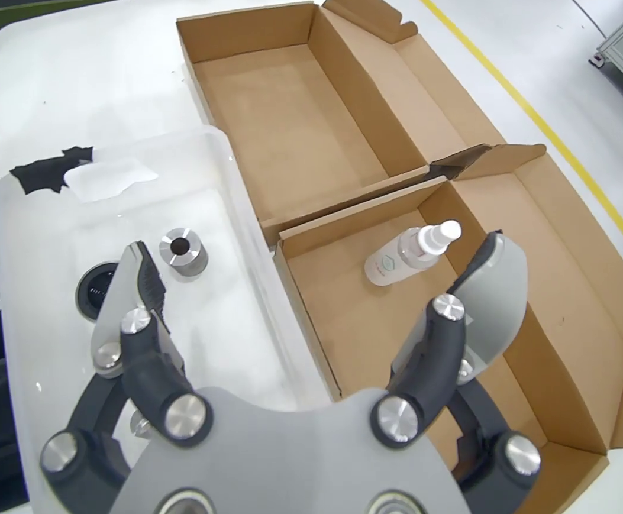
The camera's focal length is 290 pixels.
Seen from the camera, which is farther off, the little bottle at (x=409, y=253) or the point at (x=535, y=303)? point at (x=535, y=303)
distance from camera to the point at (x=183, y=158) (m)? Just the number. 0.276
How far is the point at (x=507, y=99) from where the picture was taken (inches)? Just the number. 58.2
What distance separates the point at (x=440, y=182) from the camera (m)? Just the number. 0.316
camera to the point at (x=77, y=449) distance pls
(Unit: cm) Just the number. 6.6
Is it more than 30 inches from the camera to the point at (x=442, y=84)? No.
